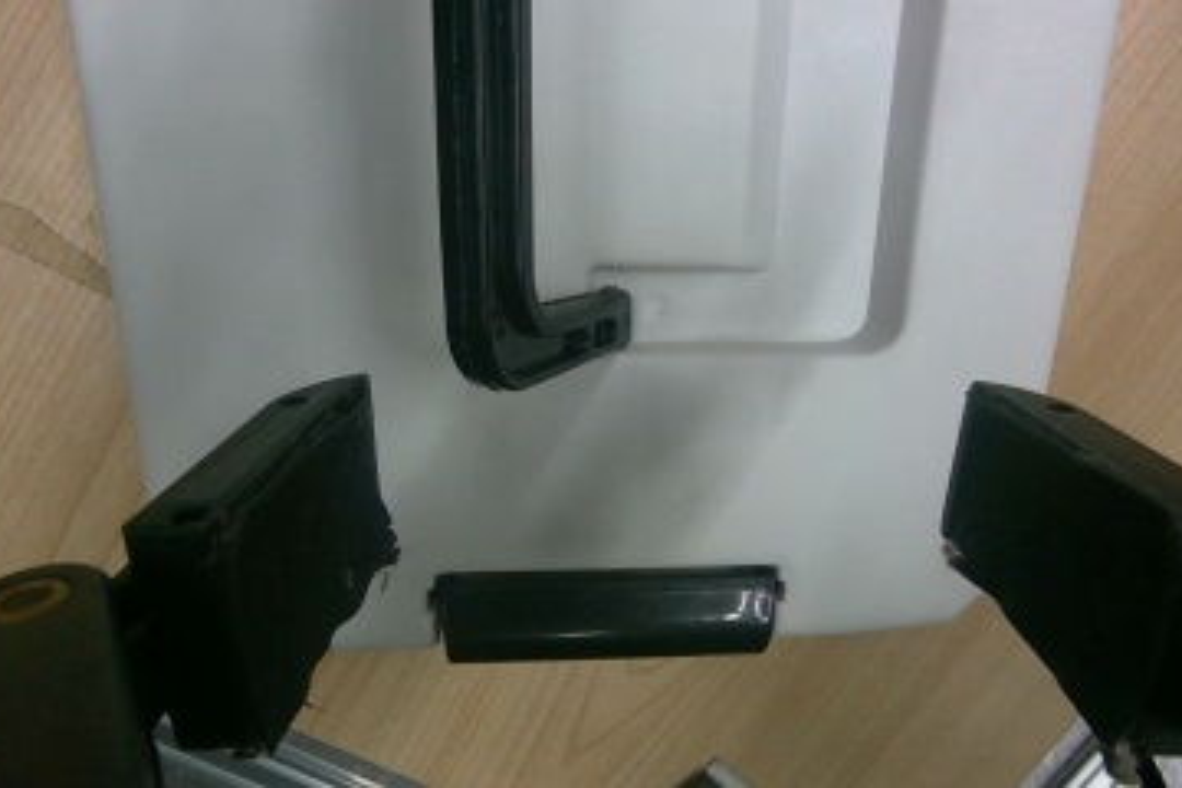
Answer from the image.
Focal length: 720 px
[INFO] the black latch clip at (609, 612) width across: 2 cm
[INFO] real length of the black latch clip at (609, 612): 7 cm
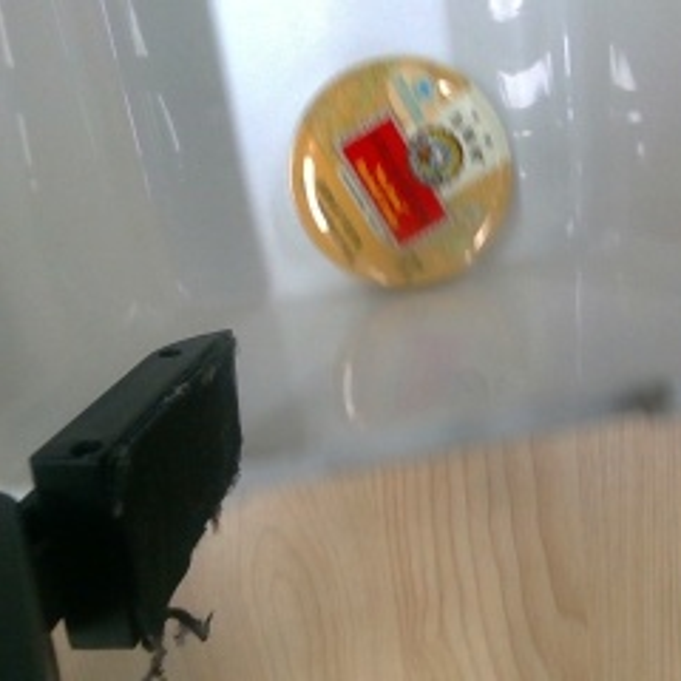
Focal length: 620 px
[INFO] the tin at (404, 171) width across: 7 cm
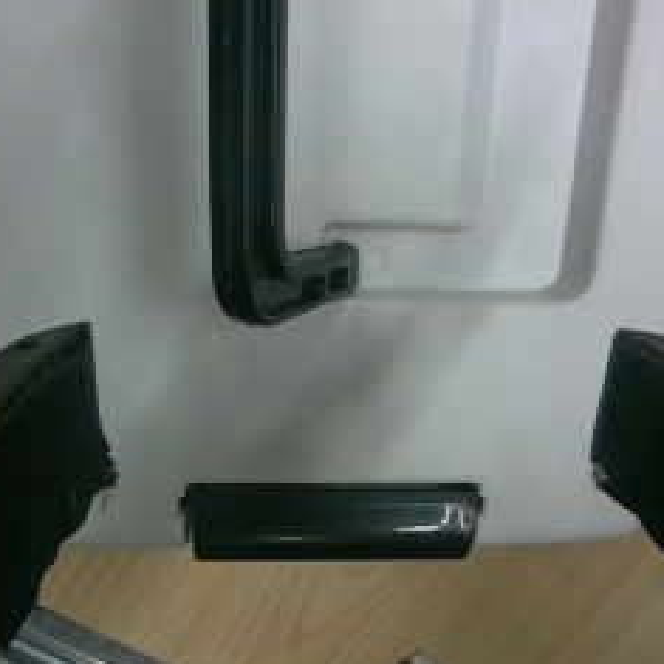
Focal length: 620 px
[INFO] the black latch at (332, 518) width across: 2 cm
